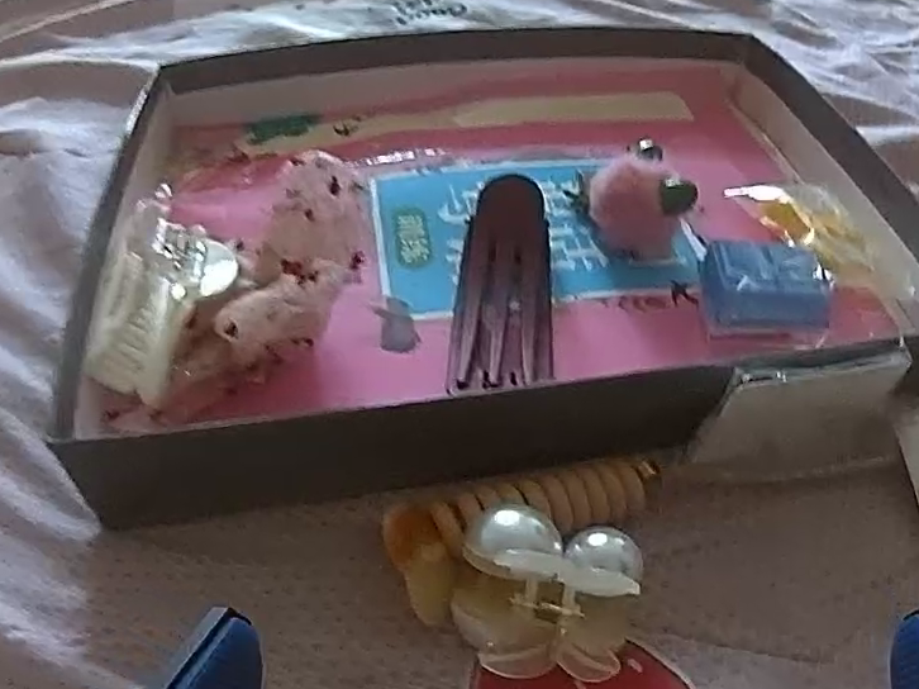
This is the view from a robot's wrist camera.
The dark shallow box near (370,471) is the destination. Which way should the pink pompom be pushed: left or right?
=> Left.
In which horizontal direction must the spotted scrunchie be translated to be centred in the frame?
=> Right.
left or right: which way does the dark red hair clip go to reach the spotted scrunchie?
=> Left.
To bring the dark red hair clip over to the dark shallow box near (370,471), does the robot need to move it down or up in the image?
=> Down.
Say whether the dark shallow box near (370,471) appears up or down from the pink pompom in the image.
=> Down.
